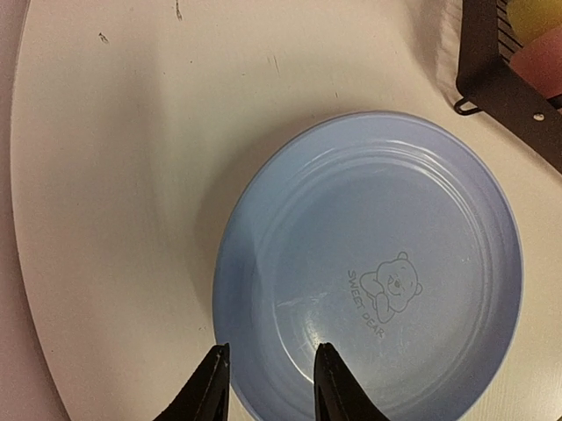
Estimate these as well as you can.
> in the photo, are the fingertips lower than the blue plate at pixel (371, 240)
Yes.
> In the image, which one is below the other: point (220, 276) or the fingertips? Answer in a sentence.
In the image, the fingertips are below point (220, 276).
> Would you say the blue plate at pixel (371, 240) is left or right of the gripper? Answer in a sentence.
It's right for the blue plate.
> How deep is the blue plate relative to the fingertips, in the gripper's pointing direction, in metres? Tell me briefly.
0.078 m ahead.
